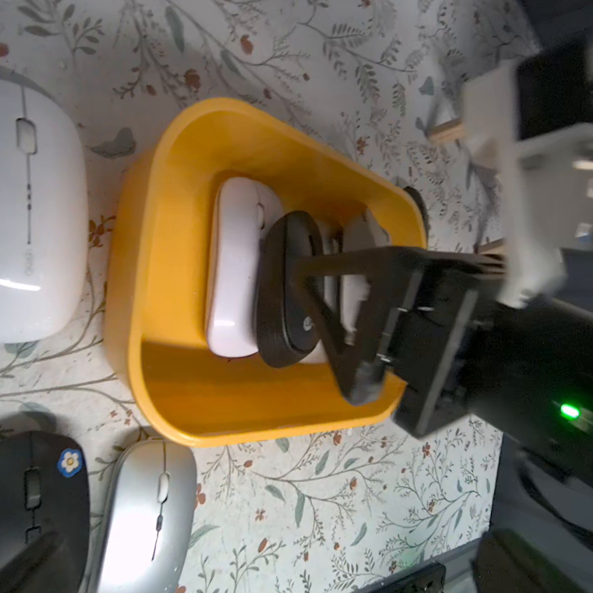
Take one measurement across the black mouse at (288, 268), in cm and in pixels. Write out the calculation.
Physical size ≈ 9.2 cm
Edges: (284, 366), (291, 212)
Size in pixels = √((291 - 284)² + (366 - 212)²) = 154 px
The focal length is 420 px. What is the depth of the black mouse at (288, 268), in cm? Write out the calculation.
Depth = focal length · physical size / size in pixels = 420 · 9.2 / 154 = 25.1 cm
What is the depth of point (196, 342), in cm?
27.5
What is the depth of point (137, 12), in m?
0.23
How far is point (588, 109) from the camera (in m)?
0.15
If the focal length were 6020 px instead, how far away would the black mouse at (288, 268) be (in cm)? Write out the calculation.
Depth = focal length · physical size / size in pixels = 6020 · 9.2 / 154 = 359.6 cm
